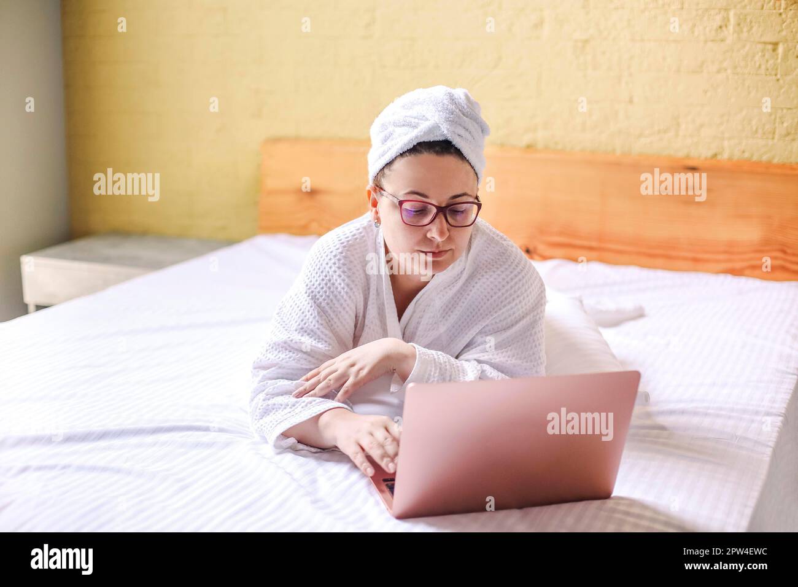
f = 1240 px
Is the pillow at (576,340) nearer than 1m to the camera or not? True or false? False.
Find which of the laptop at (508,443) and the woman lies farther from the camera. The woman.
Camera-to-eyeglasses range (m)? About 1.91m.
